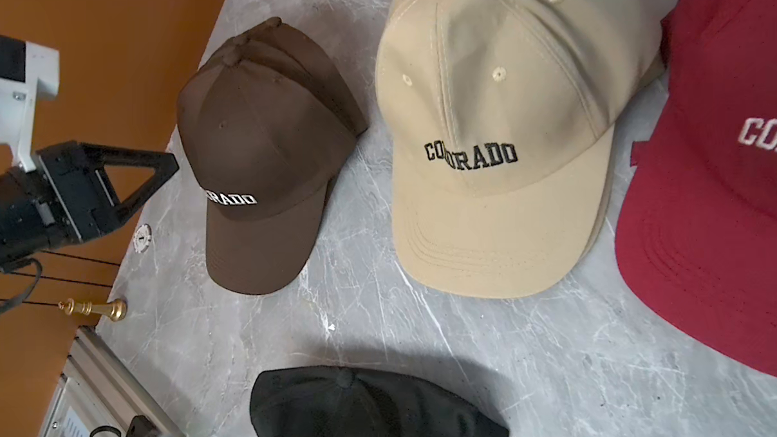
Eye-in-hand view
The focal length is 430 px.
Against the brown cap at (x=268, y=111), is the beige cap at (x=521, y=36) positioned right or left in this shot? Answer in JSON.
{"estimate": "right"}
If someone slid the brown cap at (x=268, y=111) over to the beige cap at (x=521, y=36), would it travel up or down in the frame? Answer in JSON.
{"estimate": "up"}
Is the brown cap at (x=268, y=111) too wide for the jaws at an opening of 10 centimetres? Answer in JSON.
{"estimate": true}
